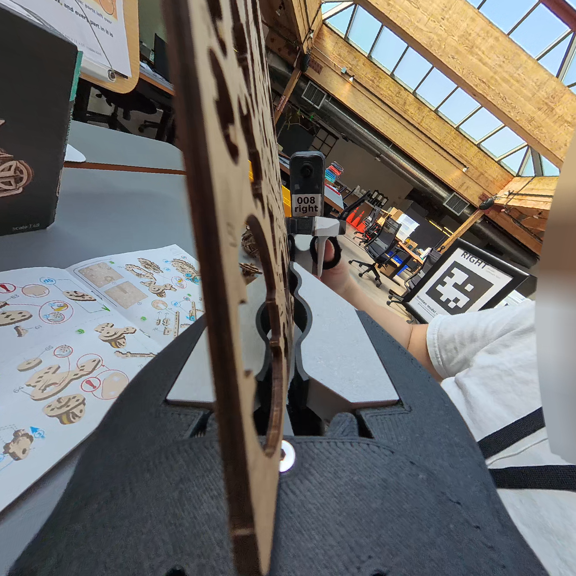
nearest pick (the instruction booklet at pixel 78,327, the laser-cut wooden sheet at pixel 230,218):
The laser-cut wooden sheet.
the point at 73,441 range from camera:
14cm.
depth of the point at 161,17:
425cm.
